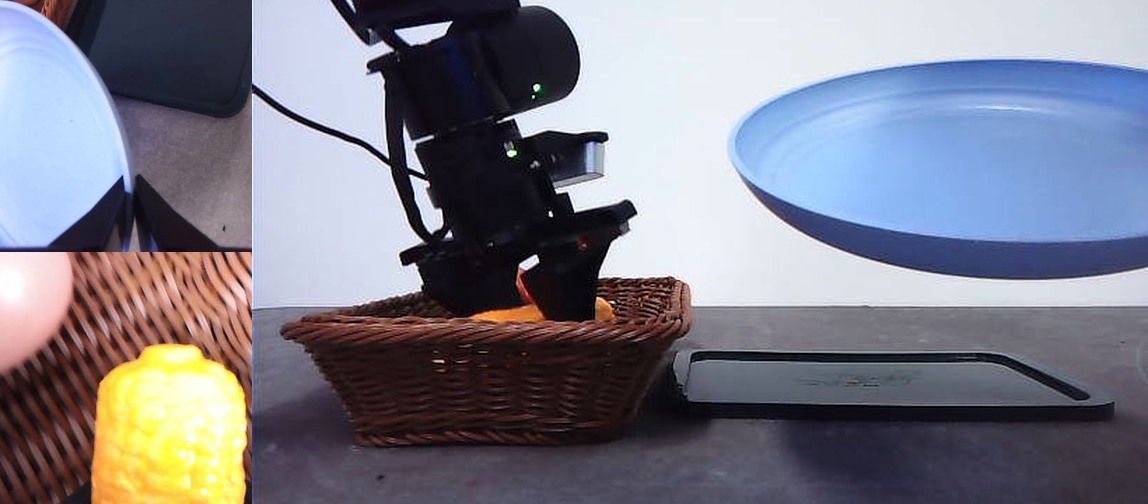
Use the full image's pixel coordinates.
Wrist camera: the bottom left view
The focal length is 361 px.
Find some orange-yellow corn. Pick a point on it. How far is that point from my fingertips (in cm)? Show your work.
Where the fingertips would meet: pixel (170, 483), depth ≈ 12.3 cm
Orange-yellow corn: pixel (169, 467), depth ≈ 7.9 cm
Forward = object depth − fingertip depth = 7.9 − 12.3 = -4.4 cm
Right of the fingertips ≈ -0.1 cm
Down from the fingertips ≈ -1.4 cm
Total distance = √(forward² + right² + down²) = √((-4.4)² + (-0.1)² + (-1.4)²) = 4.6 cm
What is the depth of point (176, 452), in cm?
7.9
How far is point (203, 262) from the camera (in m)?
0.13
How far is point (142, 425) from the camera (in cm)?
8.1
